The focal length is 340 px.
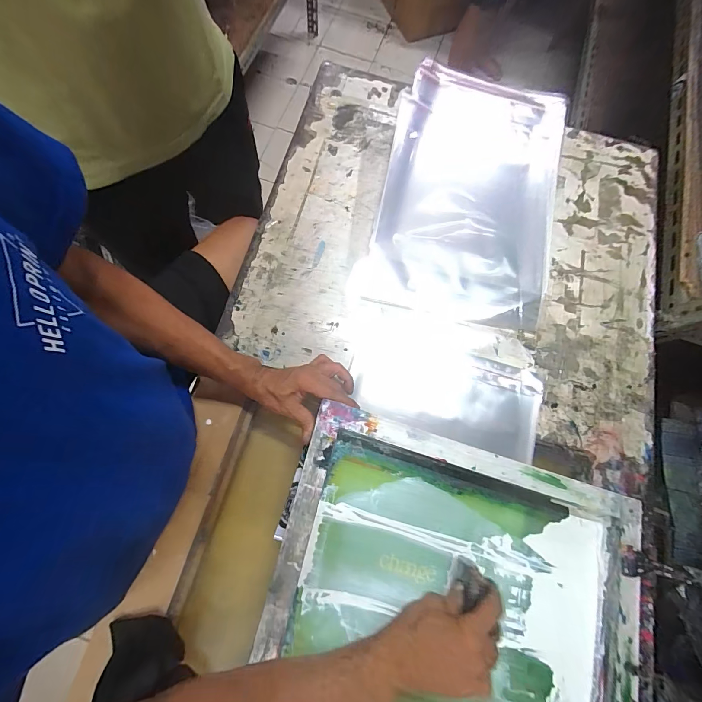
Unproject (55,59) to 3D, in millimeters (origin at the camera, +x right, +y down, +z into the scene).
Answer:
(-346, -341, 395)

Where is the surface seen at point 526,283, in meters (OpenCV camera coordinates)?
(0.298, -0.114, 0.574)

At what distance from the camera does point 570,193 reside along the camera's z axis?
640 mm

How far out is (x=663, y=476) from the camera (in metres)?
0.68

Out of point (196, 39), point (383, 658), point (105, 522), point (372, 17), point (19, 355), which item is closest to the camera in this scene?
point (19, 355)

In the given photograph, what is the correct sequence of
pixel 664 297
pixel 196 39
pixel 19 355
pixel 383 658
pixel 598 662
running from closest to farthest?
pixel 19 355
pixel 383 658
pixel 598 662
pixel 196 39
pixel 664 297

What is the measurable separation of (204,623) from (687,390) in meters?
0.99

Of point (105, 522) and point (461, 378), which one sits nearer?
point (105, 522)

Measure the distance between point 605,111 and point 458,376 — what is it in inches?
51.16

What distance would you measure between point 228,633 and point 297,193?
0.68 m

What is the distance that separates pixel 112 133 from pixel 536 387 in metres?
0.75

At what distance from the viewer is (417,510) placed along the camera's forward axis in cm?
46.3

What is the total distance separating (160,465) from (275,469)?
23.2 centimetres

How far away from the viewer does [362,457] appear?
472mm

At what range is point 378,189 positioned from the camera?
0.62m

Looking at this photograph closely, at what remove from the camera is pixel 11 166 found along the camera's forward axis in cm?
23.7

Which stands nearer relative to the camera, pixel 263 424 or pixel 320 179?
pixel 263 424

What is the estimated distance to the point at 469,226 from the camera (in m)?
0.61

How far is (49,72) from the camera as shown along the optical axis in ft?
1.31

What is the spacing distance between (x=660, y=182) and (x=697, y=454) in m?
0.54

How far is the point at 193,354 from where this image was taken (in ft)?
1.37

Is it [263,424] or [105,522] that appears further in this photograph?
[263,424]

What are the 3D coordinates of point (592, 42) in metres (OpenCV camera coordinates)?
(0.886, -1.131, 1.235)
